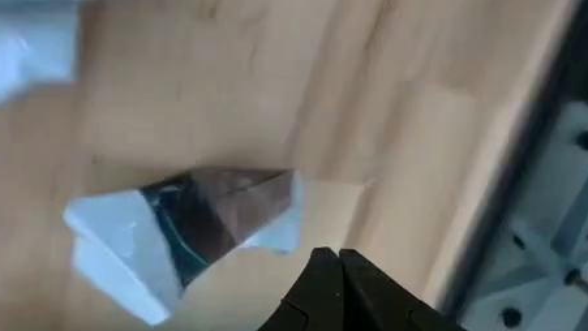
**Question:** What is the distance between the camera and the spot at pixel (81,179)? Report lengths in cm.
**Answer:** I'd say 12.1 centimeters.

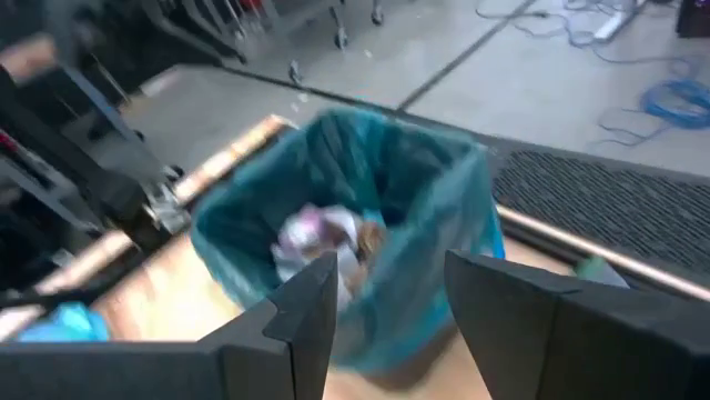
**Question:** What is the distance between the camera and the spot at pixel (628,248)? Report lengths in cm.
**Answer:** I'd say 61.7 centimeters.

